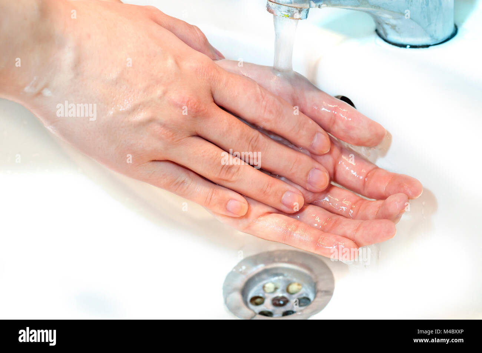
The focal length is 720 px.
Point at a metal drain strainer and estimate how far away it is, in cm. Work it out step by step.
Pixel: (279, 285)
Edges: (223, 291), (333, 280)
Size in pixels = √((333 - 223)² + (291 - 280)²) = 111 px
Physical size ≈ 6.5 cm
Distance = focal length × physical size / size in pixels = 720 × 6.5 / 111 = 42.2 cm
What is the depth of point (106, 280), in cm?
42.0
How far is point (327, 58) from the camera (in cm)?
43.0
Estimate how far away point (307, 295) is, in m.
0.418
